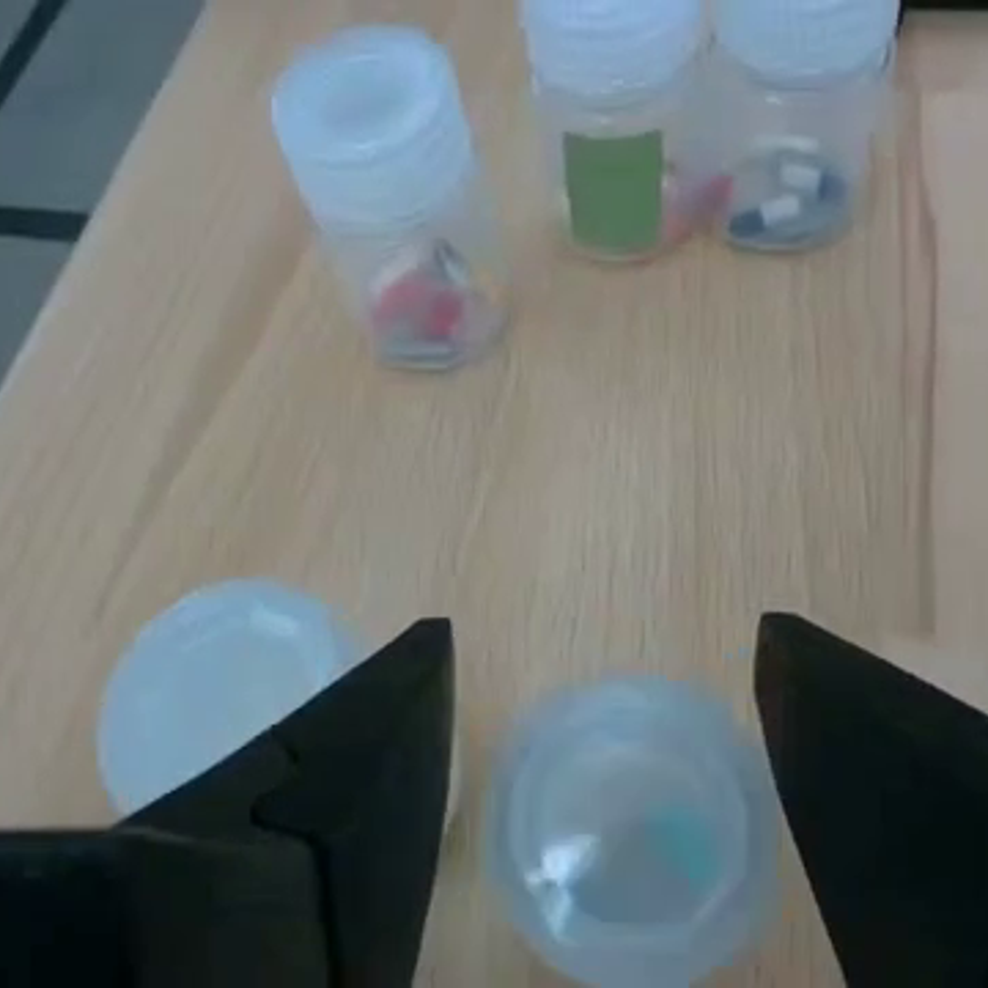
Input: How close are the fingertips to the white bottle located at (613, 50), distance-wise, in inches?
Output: 4.5 inches.
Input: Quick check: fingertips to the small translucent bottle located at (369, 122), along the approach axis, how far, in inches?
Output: 2.9 inches.
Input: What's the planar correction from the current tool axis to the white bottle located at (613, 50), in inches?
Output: 0.3 inches to the right; 3.1 inches up.
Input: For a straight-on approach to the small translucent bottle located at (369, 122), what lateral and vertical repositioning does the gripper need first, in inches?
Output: 1.5 inches to the left; 2.6 inches up.
